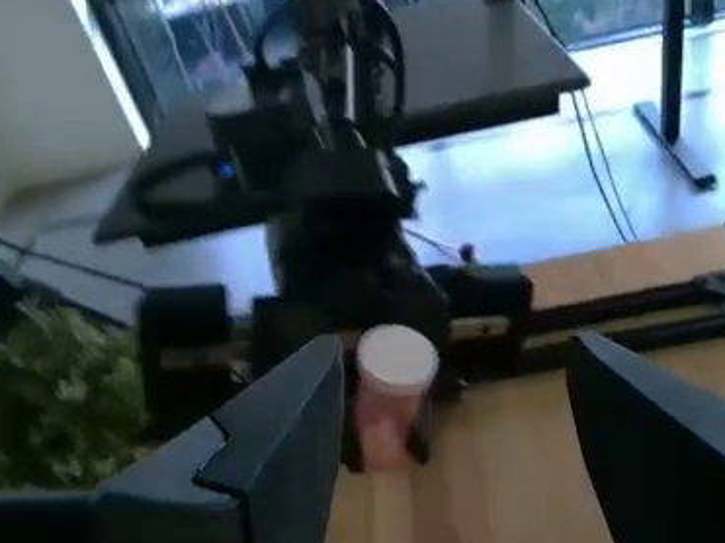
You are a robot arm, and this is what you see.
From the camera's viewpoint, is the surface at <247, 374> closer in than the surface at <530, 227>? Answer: yes
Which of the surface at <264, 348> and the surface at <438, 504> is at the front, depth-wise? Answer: the surface at <264, 348>
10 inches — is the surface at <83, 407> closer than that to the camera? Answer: no
